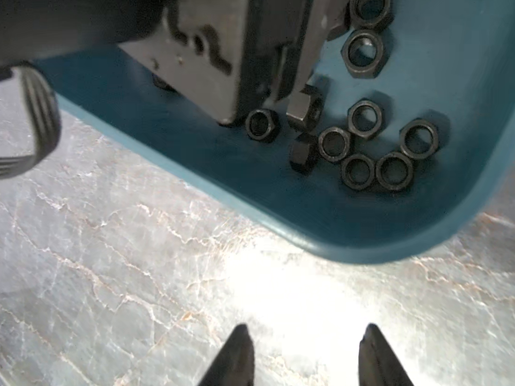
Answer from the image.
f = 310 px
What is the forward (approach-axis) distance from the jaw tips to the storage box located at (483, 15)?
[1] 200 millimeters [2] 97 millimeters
[2] 97 millimeters
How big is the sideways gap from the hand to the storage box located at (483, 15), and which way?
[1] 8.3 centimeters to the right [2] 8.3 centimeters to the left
[1] 8.3 centimeters to the right
